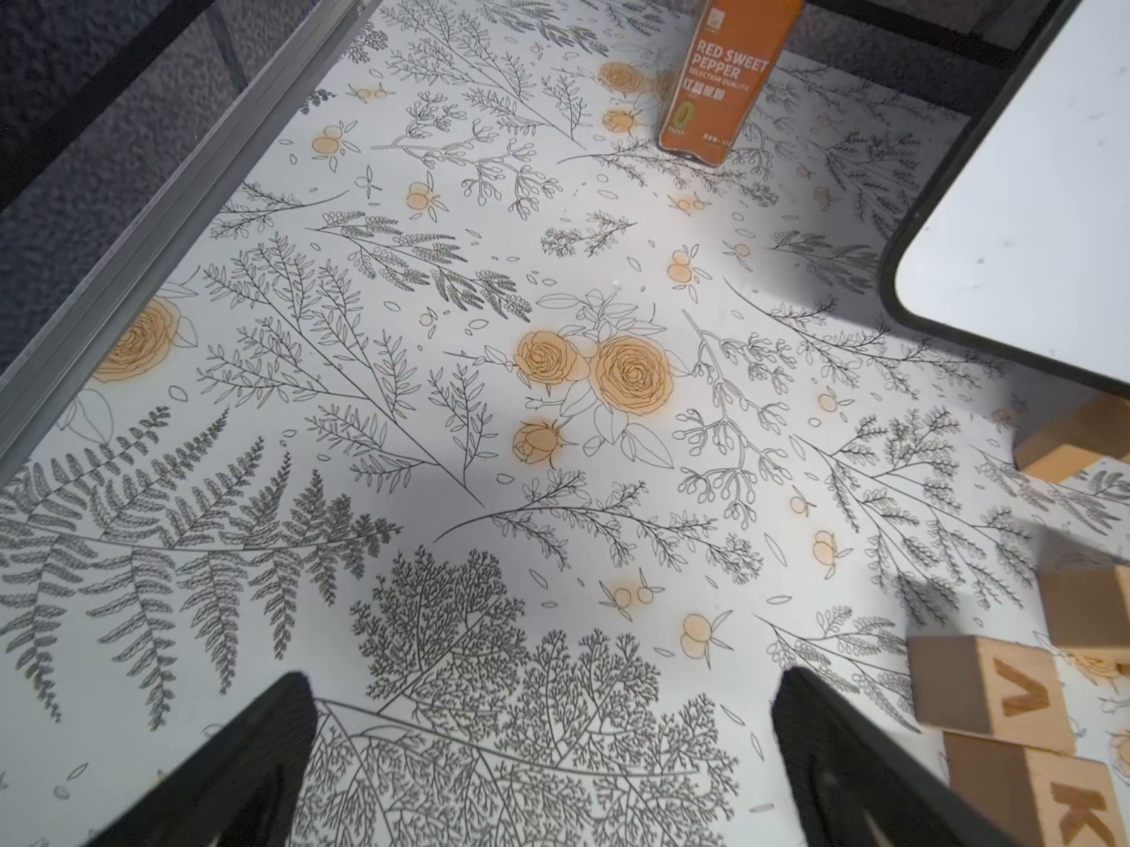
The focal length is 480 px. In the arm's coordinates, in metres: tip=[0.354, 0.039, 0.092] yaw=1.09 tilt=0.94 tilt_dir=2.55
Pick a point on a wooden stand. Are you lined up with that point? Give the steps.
Wooden stand: at (1062, 445)
Where the gripper would land if lowered straight down: (506, 682)
Gap right in the image ≈ 0.246 m
Gap up in the image ≈ 0.088 m
Image right, in the arm's axes = (cos(yaw), sin(yaw)) = (cos(1.09), sin(1.09)) = (0.462, 0.887)
Image up, in the arm's axes = (-sin(yaw), cos(yaw)) = (-0.887, 0.462)
Move = gap right × image right + gap up × image up = 0.246 × (0.462, 0.887) + 0.088 × (-0.887, 0.462) = (0.036, 0.259) m
New position = tip + move = (0.354, 0.039) + (0.036, 0.259) = (0.390, 0.298) m
Length of the move = √(0.036² + 0.259²) = 0.261 m
Lined up (within 0.02 m)? 0.261 ≥ 0.02, so no
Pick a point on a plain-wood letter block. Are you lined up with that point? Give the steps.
Plain-wood letter block: at (986, 686)
Where the gripper would land if lowered straight down: (506, 682)
Gap right in the image ≈ 0.158 m
Gap up in the image ≈ -0.002 m
Image right, in the arm's axes = (cos(yaw), sin(yaw)) = (cos(1.09), sin(1.09)) = (0.462, 0.887)
Image up, in the arm's axes = (-sin(yaw), cos(yaw)) = (-0.887, 0.462)
Move = gap right × image right + gap up × image up = 0.158 × (0.462, 0.887) + (-0.002) × (-0.887, 0.462) = (0.075, 0.139) m
New position = tip + move = (0.354, 0.039) + (0.075, 0.139) = (0.429, 0.178) m
Length of the move = √(0.075² + 0.139²) = 0.158 m
Lined up (within 0.02 m)? 0.158 ≥ 0.02, so no
